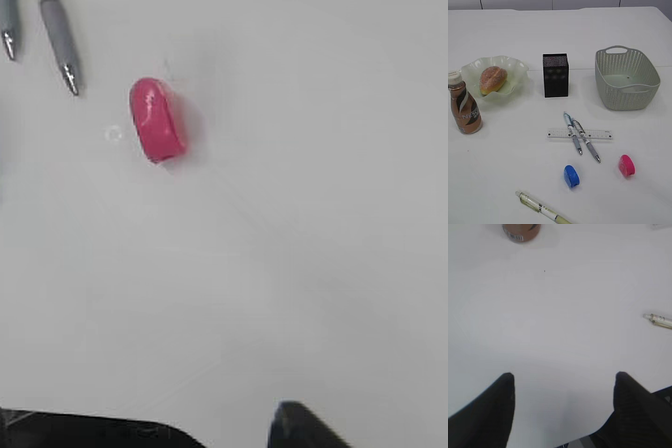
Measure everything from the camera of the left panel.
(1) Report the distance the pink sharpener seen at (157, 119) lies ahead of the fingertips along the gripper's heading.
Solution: 21.3 centimeters.
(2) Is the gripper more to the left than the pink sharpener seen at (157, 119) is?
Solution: Yes
